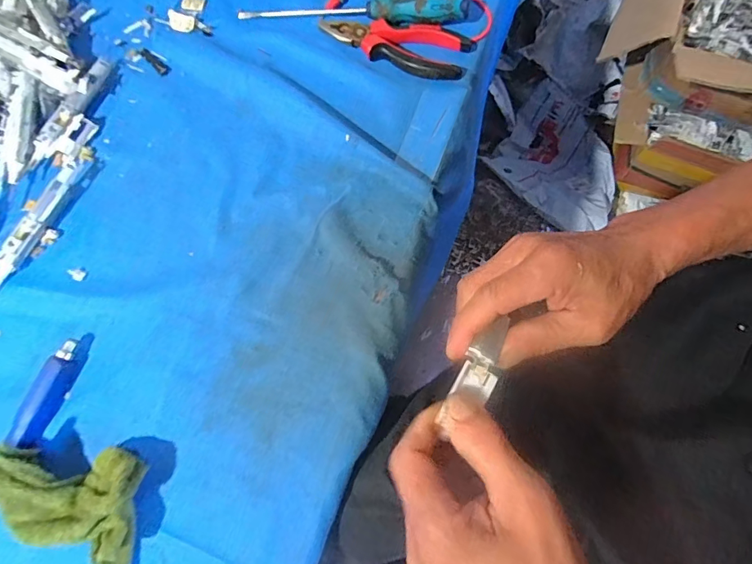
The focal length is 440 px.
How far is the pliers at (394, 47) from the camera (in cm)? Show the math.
Opposite edges: (318, 21), (463, 71)
Actual size parallel to the image plane ≈ 16.0 cm
Size in pixels = √((463 − 318)² + (71 − 21)²) = 153 px
Distance = focal length × actual size / size in pixels = 440 × 16.0 / 153 = 46.0 cm
